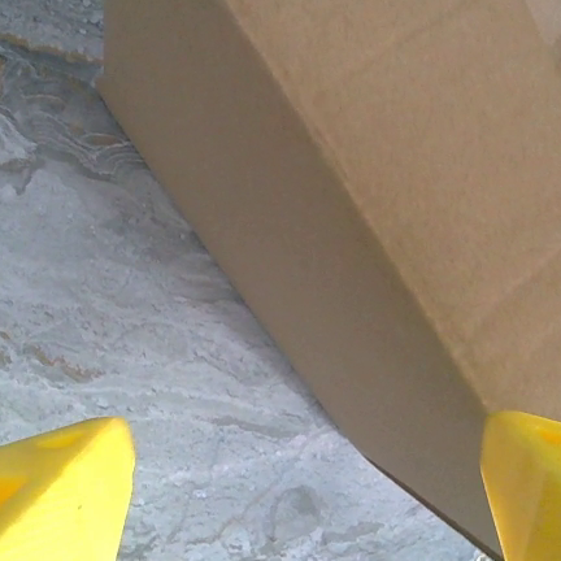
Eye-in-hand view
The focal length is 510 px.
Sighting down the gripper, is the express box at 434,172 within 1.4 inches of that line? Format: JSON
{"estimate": false}
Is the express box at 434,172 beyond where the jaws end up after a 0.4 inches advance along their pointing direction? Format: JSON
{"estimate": true}
